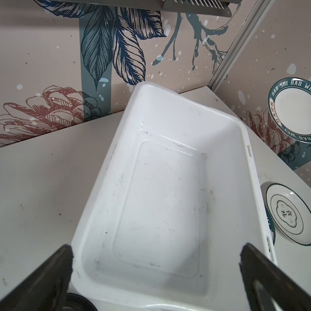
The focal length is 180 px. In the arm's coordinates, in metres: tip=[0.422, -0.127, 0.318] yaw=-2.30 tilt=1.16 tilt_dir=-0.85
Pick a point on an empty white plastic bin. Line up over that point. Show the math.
Empty white plastic bin: at (164, 201)
Going straight down, the gripper lands at: (108, 289)
Gap right in the image ≈ 0.111 m
Gap up in the image ≈ 0.168 m
Image right, in the arm's axes = (cos(yaw), sin(yaw)) = (cos(-2.30), sin(-2.30)) = (-0.666, -0.746)
Image up, in the arm's axes = (-sin(yaw), cos(yaw)) = (0.746, -0.666)
Move = gap right * image right + gap up * image up = 0.111 * (-0.666, -0.746) + 0.168 * (0.746, -0.666) = (0.051, -0.195) m
Target = tip + move = (0.422, -0.127) + (0.051, -0.195) = (0.473, -0.322) m
Length of the move = sqrt(0.051^2 + (-0.195)^2) = 0.202 m
Already lined up (within 0.02 m)? 0.202 >= 0.02, so no
